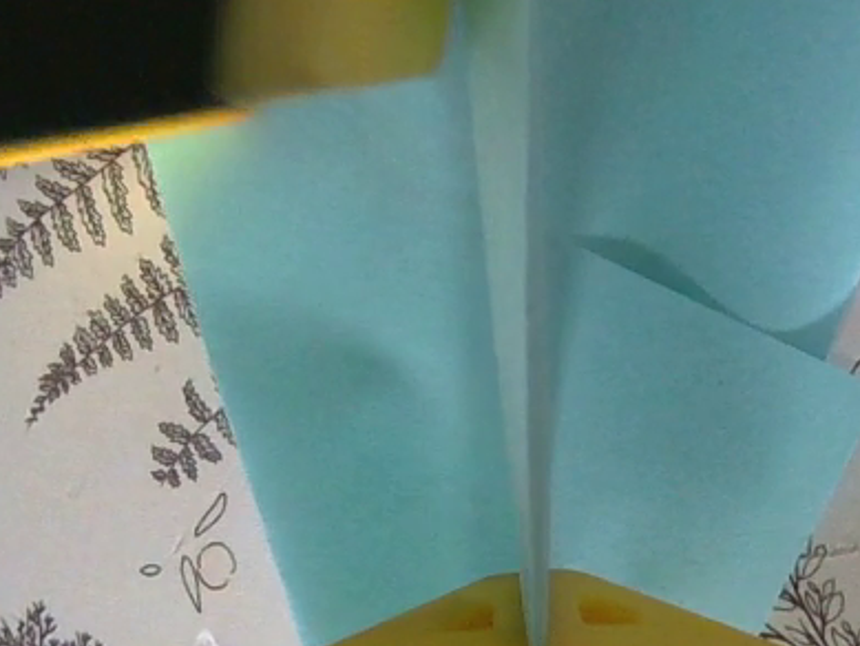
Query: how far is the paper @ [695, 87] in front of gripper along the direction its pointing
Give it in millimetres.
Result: 33 millimetres.
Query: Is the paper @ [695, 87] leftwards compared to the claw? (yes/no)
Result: No.
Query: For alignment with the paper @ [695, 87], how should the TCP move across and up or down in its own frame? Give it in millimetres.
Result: Right 19 millimetres, then up 50 millimetres.
